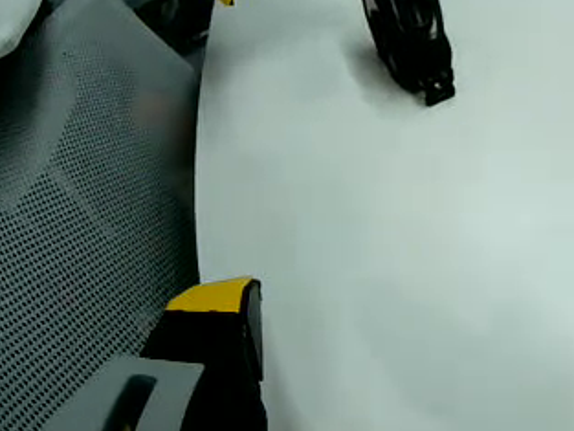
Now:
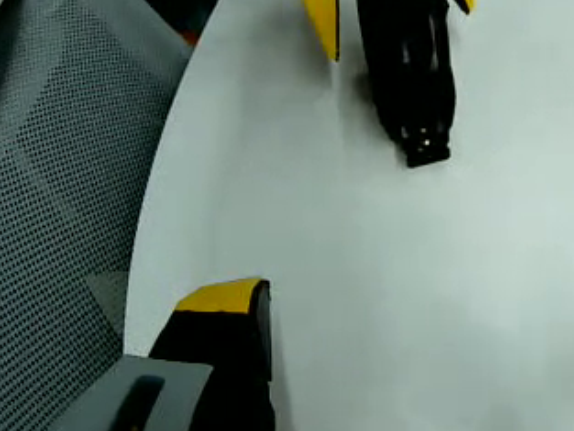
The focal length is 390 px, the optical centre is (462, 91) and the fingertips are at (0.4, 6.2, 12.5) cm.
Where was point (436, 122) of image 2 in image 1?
[440, 71]
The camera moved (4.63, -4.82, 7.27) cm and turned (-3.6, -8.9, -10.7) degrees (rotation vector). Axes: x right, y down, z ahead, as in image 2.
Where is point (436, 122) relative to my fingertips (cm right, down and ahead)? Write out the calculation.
In image 1: (440, 71)
Lens distortion: small
Corrected for the turn = (440, 71) rotated by (3.6, 8.9, 10.7) degrees = (507, 48)
Disparity in y = 48 - 122 = -74 px
Pixels from centre = 48 - 91 = -43 px
Depth = (focal length * move down - pixels from centre * move ahead) / disparity = (390 * (-4.82) - (-43) * 7.27) / (-74) = (-1879.8 - (-312.61)) / (-74) = -1567.19 / (-74) = 21.2 cm
Right of the camera = (x - centre x) * depth / focal length = (436 - 462) * 21.2 / 390 = -1.4 cm
Down from the camera = (y - centre y) * depth / focal length = (122 - 91) * 21.2 / 390 = 1.7 cm
Offset = (right, down, depth) - fingertips = (-1.4, 1.7, 21.2) - (0.4, 6.2, 12.5) = (-1.8, -4.5, 8.7) cm
Is that point where the fingertips would close? no
